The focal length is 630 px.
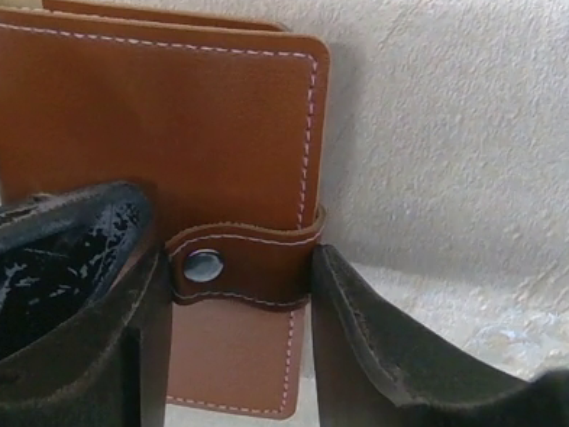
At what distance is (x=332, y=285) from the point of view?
0.116 metres

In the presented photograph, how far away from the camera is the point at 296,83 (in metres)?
0.124

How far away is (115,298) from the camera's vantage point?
10.5 cm

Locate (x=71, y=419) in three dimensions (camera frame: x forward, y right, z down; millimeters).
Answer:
(60, -20, 20)

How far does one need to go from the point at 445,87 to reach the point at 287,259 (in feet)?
0.164

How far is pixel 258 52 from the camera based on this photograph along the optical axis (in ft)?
0.402

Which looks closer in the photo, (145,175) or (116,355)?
(116,355)

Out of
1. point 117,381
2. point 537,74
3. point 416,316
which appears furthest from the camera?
point 416,316

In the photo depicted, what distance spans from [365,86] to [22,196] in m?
0.085

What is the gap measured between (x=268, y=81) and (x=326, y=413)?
6.5 centimetres

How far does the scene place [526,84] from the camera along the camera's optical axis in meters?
0.128

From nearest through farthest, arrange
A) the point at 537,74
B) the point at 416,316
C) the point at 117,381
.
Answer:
the point at 117,381, the point at 537,74, the point at 416,316

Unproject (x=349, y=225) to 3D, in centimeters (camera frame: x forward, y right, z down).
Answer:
(15.3, 1.5, 0.3)

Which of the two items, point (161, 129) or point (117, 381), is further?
point (161, 129)

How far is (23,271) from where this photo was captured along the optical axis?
10.7 centimetres

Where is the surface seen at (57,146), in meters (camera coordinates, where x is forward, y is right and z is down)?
(0.140, -0.052, -0.015)

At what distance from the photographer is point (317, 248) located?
0.464ft

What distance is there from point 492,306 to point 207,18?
95 millimetres

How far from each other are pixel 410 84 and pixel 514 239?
0.044m

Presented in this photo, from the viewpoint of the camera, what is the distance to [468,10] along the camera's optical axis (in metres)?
0.124

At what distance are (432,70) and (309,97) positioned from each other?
2.7 centimetres

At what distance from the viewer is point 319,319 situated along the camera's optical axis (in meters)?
0.130

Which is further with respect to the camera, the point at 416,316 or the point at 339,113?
the point at 416,316
